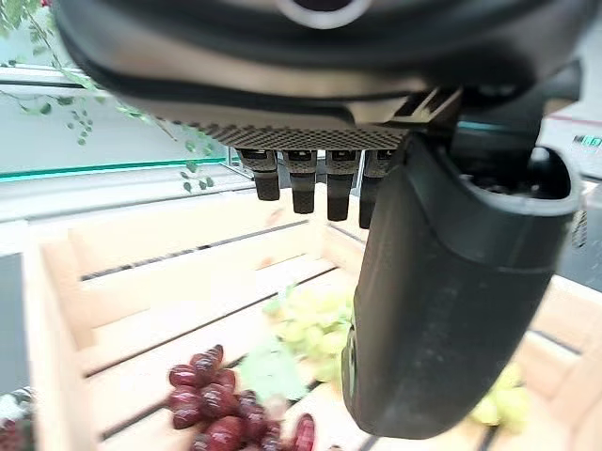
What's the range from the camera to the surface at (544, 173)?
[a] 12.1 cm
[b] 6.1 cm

[b] 6.1 cm

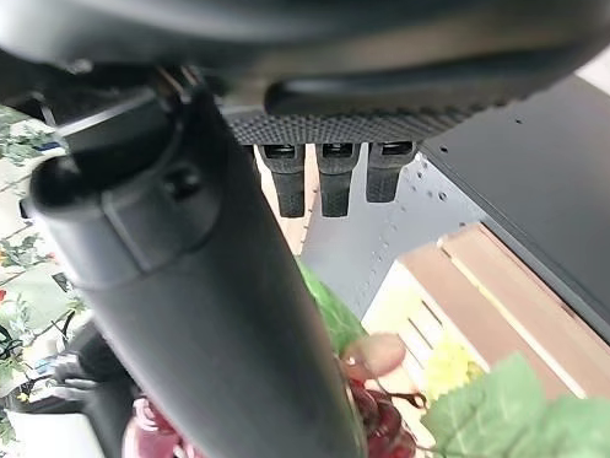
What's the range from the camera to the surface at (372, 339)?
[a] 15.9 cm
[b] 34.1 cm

[a] 15.9 cm

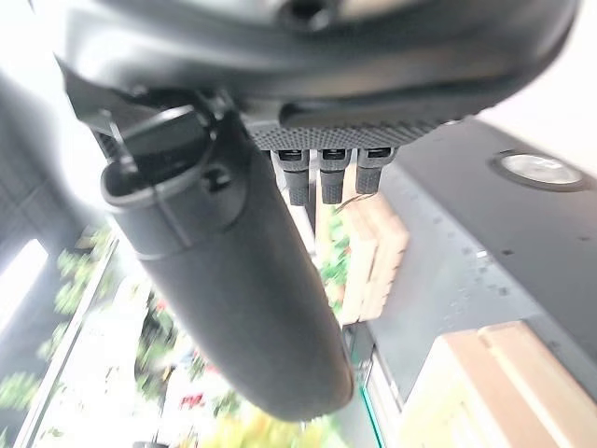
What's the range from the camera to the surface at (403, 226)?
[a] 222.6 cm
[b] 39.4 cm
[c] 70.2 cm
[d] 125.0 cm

[c] 70.2 cm

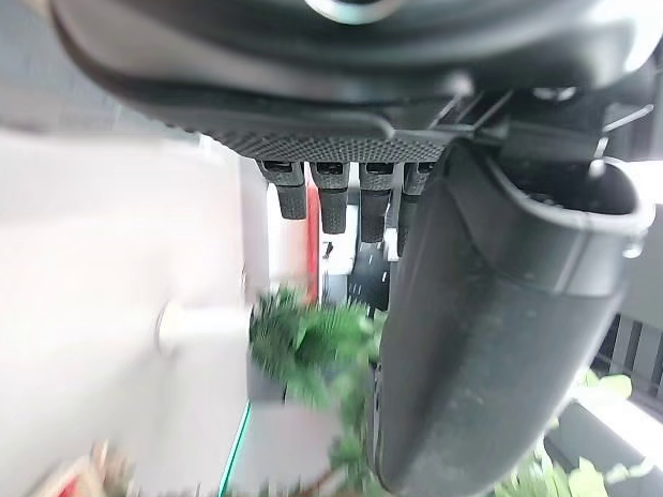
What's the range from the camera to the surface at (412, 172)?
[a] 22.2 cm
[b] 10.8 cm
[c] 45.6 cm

[b] 10.8 cm

